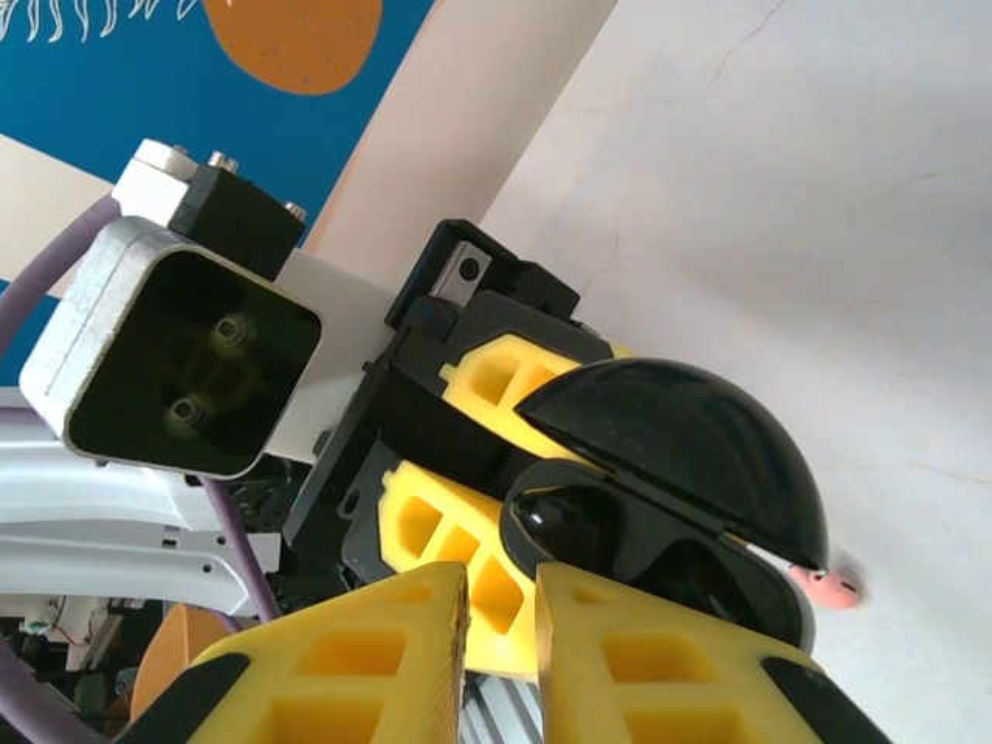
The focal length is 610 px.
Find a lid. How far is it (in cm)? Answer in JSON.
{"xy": [670, 425], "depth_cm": 8.1}
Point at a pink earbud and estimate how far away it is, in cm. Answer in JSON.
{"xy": [825, 588], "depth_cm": 27.3}
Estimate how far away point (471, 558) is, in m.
0.115
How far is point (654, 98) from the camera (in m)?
0.490
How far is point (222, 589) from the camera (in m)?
0.380
